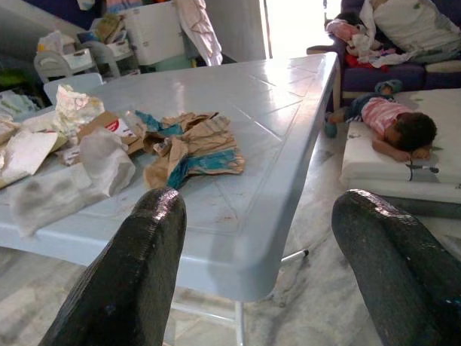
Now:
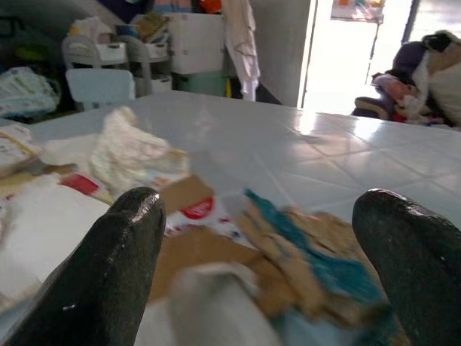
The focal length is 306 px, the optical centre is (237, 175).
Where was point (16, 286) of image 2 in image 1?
[15, 177]
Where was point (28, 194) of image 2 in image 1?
[14, 144]
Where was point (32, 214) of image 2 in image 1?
[18, 151]
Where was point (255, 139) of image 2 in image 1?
[177, 91]
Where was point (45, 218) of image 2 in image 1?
[26, 151]
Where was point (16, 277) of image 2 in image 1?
[15, 175]
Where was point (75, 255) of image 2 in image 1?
on the gripper
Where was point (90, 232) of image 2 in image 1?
on the gripper
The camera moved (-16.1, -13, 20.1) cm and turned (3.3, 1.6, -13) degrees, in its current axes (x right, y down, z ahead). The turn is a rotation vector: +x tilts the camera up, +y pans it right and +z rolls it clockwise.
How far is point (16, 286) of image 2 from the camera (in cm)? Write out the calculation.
Same point in image 1: (15, 177)
Lens distortion: small
Corrected for the turn = (15, 177) rotated by (-3.3, -1.6, 13) degrees = (6, 143)
Shift in y = 143 - 286 = -143 px
Pixels from centre = 143 - 175 = -32 px
Depth = (focal length * move down - pixels from centre * move ahead) / shift = (306 * (-13) - (-32) * 20.1) / (-143) = (-3978 - (-643.2)) / (-143) = -3334.8 / (-143) = 23.3 cm
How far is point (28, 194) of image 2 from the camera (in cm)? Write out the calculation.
Same point in image 1: (14, 144)
Lens distortion: small
Corrected for the turn = (14, 144) rotated by (-3.3, -1.6, 13) degrees = (14, 110)
Shift in y = 110 - 194 = -84 px
Pixels from centre = 110 - 175 = -65 px
Depth = (focal length * move down - pixels from centre * move ahead) / shift = (306 * (-13) - (-65) * 20.1) / (-84) = (-3978 - (-1306.5)) / (-84) = -2671.5 / (-84) = 31.8 cm
